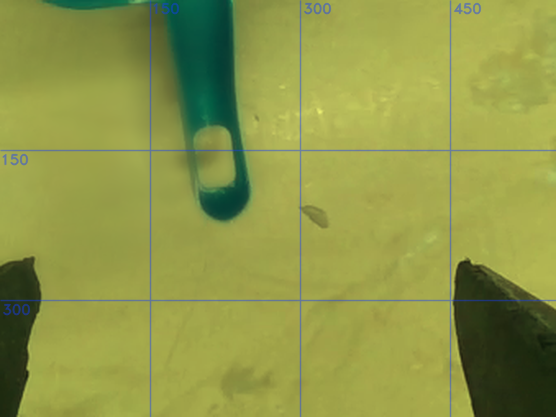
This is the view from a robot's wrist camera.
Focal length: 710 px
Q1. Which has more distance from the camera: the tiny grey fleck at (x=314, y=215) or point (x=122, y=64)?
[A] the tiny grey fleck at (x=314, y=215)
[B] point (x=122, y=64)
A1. A

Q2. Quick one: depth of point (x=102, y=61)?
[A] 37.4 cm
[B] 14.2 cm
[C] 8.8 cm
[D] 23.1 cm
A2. D

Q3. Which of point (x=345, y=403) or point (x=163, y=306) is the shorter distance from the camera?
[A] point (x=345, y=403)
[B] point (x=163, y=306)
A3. B

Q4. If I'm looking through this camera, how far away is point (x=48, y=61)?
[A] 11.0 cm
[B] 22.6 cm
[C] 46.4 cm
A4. B

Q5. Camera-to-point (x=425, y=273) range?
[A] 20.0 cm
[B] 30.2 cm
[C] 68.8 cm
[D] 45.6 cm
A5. B

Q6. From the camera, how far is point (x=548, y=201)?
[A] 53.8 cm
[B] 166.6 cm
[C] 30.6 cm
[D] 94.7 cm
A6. C

